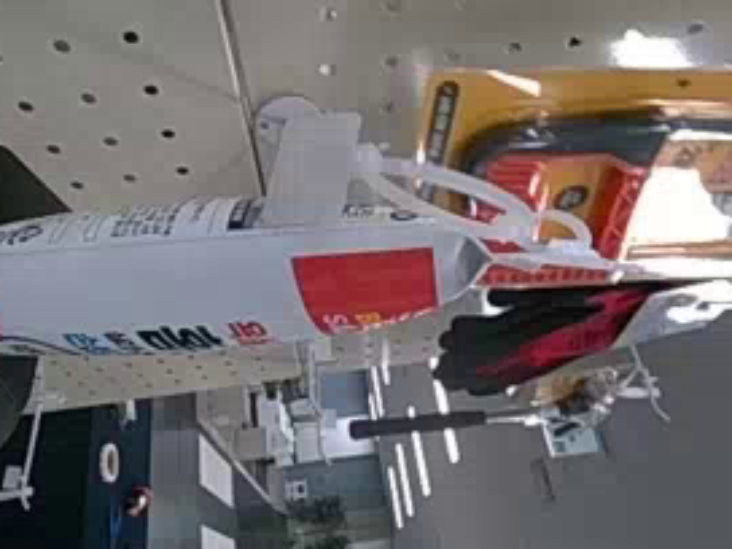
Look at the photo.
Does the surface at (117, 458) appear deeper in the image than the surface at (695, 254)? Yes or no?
yes
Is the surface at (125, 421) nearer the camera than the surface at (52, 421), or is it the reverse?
the surface at (52, 421)
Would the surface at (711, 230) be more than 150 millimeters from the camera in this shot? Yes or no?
yes
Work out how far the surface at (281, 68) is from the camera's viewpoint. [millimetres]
approximately 262 millimeters
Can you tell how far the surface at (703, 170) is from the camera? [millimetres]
approximately 248 millimeters
